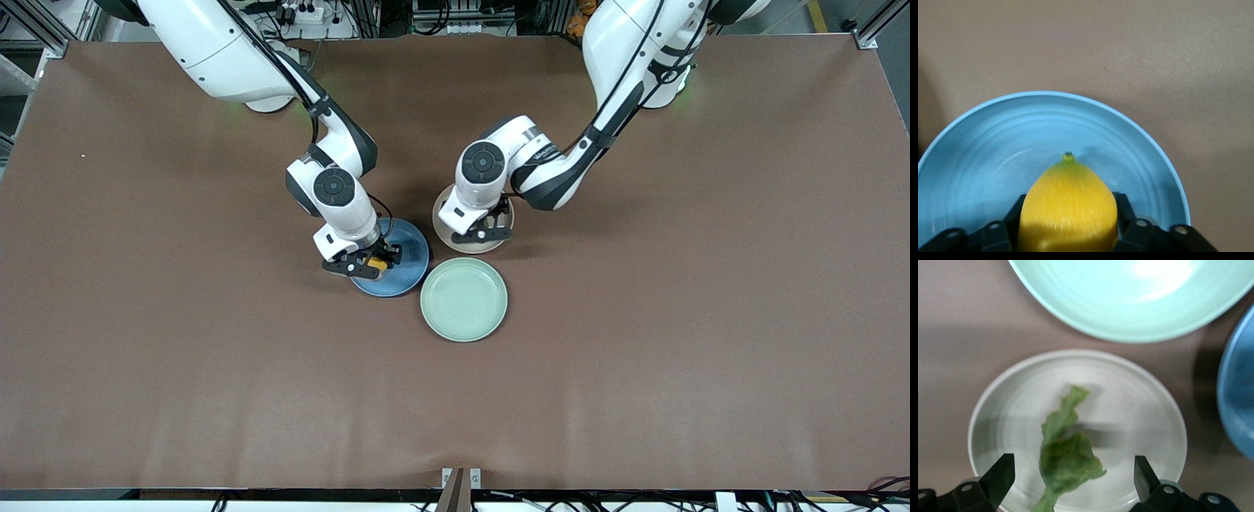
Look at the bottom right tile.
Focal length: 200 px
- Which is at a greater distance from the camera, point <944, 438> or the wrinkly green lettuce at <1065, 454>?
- point <944, 438>
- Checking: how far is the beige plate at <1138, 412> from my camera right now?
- ~7.3 in
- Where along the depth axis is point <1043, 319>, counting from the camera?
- ~6.6 in
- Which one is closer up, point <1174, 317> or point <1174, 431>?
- point <1174, 317>
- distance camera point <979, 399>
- ~7.5 in
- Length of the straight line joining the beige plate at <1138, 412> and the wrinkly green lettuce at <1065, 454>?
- ~2.9 in
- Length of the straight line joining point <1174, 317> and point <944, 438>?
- ~9.5 in
